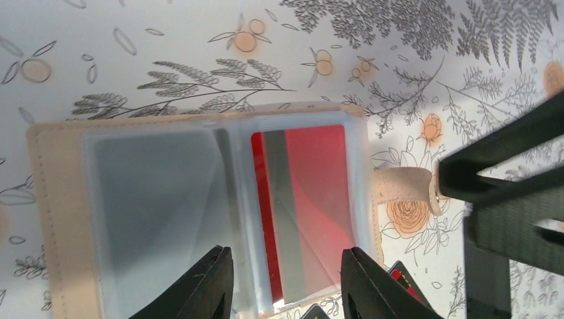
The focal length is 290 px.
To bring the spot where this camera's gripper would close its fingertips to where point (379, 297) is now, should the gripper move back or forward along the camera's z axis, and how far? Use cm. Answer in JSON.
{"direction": "back", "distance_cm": 3.1}

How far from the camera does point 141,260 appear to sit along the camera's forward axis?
0.12 metres

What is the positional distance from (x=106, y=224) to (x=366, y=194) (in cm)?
13.1

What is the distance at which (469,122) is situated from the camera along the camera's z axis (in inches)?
8.49

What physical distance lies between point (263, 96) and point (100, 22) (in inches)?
3.07

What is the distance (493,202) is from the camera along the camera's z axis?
0.08m

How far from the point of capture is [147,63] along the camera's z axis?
12.8cm

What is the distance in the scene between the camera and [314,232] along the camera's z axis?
0.15m

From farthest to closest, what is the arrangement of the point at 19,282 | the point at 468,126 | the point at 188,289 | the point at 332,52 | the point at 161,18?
the point at 468,126, the point at 332,52, the point at 161,18, the point at 19,282, the point at 188,289

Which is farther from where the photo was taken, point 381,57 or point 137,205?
point 381,57

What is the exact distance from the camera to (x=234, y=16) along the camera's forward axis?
0.14m

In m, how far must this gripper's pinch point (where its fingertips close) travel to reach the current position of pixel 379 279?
0.04

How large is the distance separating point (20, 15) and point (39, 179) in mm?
64

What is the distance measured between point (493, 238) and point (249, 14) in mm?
142

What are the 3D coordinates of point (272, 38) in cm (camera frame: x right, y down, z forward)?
(-0.6, -6.4, 15.3)

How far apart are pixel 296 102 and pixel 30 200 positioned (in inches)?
4.90

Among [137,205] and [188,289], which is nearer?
[188,289]

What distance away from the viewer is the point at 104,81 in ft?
0.40

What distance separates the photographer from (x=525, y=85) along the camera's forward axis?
24.7cm

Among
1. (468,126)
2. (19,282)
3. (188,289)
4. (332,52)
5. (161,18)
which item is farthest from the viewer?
(468,126)

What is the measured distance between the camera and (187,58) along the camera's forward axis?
0.444 feet

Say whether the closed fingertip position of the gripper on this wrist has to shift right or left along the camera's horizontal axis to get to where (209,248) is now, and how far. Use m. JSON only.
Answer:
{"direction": "left", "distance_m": 0.037}

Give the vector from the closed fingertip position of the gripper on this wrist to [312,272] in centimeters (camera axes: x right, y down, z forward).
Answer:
(1.3, 2.4, 5.2)

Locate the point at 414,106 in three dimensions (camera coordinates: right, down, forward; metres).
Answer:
(0.088, -0.035, 0.193)

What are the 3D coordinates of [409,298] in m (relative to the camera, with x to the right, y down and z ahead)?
(0.026, 0.029, 0.060)

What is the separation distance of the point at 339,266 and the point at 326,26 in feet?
0.44

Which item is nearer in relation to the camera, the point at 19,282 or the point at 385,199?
the point at 19,282
